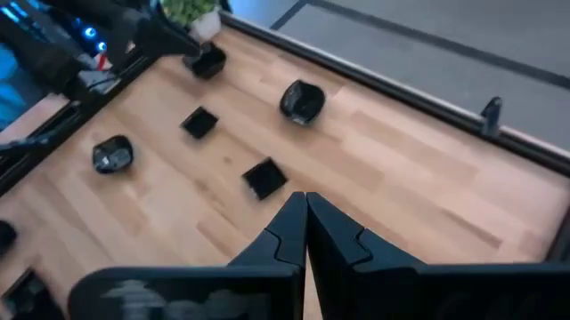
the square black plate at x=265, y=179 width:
59 mm.
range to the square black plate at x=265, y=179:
508 mm.
